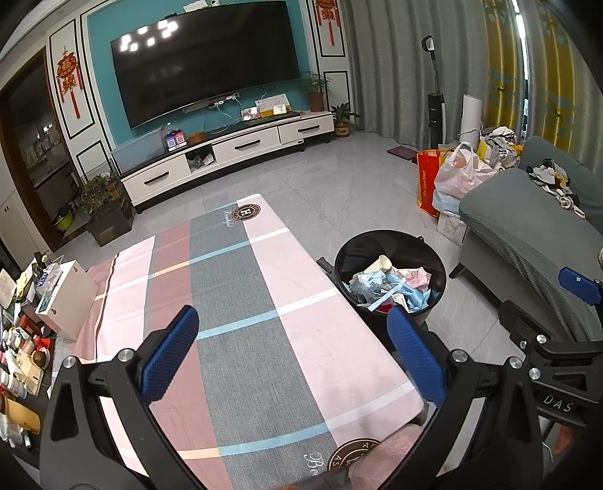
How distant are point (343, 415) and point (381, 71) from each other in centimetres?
268.0

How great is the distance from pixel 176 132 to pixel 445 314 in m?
2.170

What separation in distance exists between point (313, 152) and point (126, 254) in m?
1.891

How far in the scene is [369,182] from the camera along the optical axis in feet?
5.030

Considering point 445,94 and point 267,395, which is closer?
point 267,395

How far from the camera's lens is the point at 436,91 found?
135.3cm

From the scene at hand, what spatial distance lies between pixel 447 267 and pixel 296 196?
1.028 m

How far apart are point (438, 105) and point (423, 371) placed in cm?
192.7

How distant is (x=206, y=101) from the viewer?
1729 millimetres

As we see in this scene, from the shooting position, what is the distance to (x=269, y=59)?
5.526 feet

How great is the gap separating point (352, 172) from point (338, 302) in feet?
4.894

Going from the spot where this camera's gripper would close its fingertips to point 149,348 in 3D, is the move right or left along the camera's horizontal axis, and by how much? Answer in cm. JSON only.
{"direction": "left", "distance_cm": 5.5}

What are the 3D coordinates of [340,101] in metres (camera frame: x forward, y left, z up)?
(2.274, -0.555, 1.624)

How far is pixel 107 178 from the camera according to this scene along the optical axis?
1522 mm

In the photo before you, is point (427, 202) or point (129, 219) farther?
point (129, 219)

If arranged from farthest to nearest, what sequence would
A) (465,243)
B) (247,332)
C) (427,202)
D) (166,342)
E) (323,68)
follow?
(323,68) → (427,202) → (465,243) → (247,332) → (166,342)

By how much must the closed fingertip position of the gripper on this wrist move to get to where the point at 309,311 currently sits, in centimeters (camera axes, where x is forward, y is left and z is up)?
(25.0, -3.0, -8.3)

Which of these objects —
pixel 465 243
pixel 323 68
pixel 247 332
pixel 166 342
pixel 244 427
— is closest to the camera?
pixel 166 342

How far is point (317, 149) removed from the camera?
2.168 metres

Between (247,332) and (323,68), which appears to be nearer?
(247,332)

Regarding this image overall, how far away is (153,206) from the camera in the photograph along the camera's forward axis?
1803 mm

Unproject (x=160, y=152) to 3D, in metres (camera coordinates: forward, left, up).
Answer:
(1.643, 1.117, 0.767)

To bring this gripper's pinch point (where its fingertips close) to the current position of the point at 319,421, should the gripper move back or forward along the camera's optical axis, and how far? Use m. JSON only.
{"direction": "forward", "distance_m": 0.109}

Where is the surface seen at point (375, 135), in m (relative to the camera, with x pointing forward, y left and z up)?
(2.353, -0.960, 1.228)

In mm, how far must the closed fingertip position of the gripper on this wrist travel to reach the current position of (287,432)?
241

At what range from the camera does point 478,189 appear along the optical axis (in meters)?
0.646

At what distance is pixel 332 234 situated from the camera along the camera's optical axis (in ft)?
3.870
